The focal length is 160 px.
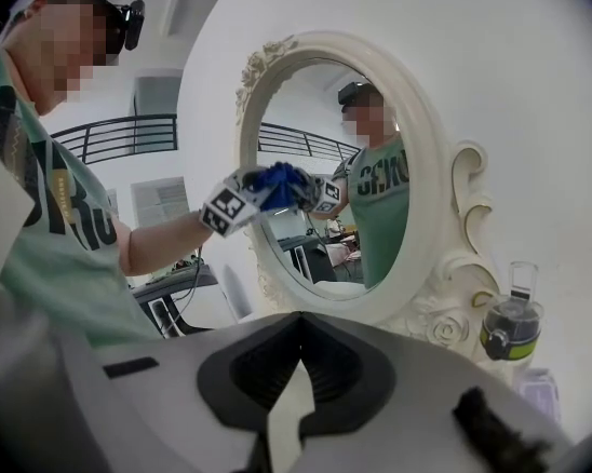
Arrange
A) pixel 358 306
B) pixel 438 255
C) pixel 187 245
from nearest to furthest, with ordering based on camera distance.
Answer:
pixel 438 255
pixel 358 306
pixel 187 245

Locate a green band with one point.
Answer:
[521,351]

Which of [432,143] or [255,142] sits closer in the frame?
[432,143]

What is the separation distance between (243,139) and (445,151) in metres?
0.510

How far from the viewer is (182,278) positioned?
74.8 cm

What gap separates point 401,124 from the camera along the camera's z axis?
0.152 metres

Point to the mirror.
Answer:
(320, 237)

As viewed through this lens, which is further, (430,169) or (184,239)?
(184,239)

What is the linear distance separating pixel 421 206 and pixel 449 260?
7.7 centimetres

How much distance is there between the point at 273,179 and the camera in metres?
0.366

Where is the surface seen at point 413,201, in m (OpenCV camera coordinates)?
(0.143, -0.042, 0.169)

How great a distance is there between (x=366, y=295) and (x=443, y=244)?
6.42 inches

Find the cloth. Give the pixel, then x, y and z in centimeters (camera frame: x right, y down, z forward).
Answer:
[278,181], at (-4.3, -13.0, 37.4)

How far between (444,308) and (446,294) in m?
0.020

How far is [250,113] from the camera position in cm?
40.6

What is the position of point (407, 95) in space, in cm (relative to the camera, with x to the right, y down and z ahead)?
(13.3, -16.9, 13.2)

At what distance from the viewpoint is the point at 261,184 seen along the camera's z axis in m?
0.370

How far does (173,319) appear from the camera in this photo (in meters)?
0.611

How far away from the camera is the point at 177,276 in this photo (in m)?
0.753

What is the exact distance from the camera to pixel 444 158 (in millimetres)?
129
